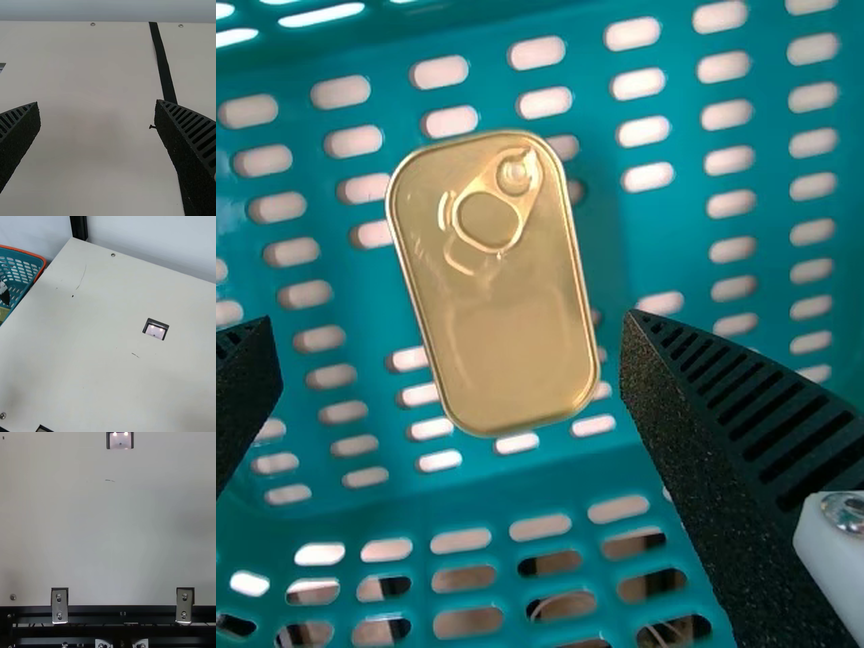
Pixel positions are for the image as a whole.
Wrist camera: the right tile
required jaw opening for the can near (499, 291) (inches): 2
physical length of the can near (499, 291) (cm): 10
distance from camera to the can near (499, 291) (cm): 17
